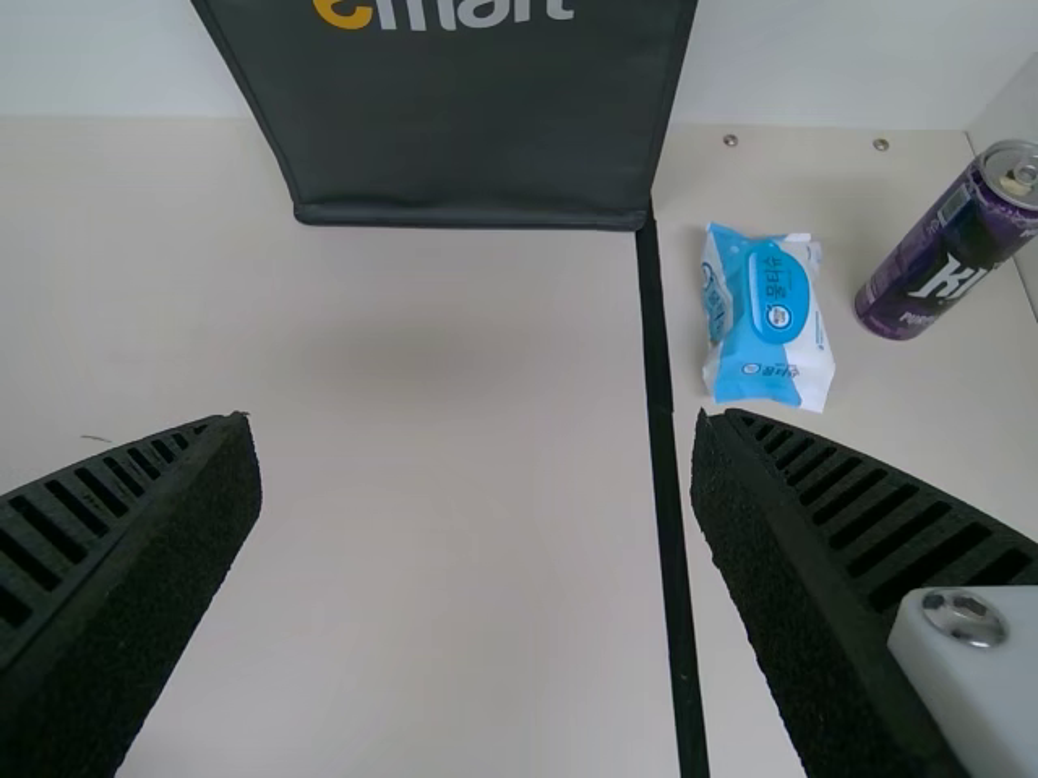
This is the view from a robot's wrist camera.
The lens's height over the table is 429 millimetres.
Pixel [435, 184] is 42 millimetres above the table.
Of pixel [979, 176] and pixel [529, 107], pixel [979, 176] is higher.
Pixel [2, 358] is 0 millimetres above the table.
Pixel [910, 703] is 364 millimetres above the table.
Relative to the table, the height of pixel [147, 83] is 35 millimetres.
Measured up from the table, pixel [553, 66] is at 152 millimetres.
